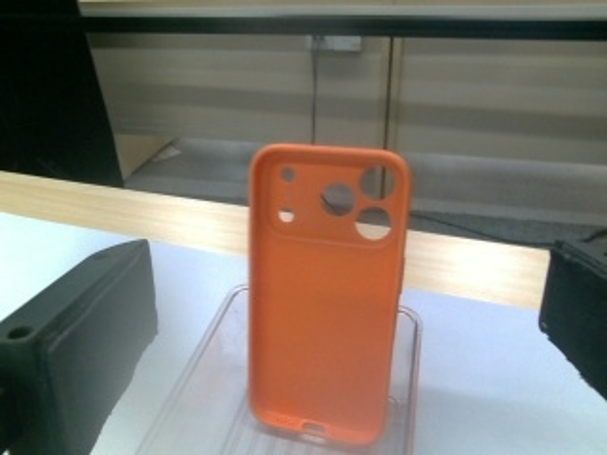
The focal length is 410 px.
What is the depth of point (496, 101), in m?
1.250
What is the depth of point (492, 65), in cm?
119.2
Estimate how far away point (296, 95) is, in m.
1.388
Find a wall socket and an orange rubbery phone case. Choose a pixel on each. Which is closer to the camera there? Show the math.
Wall socket: at (340, 46), depth ≈ 126.0 cm
Orange rubbery phone case: at (327, 260), depth ≈ 20.4 cm
Depths: 20.4 < 126.0
Closer: orange rubbery phone case
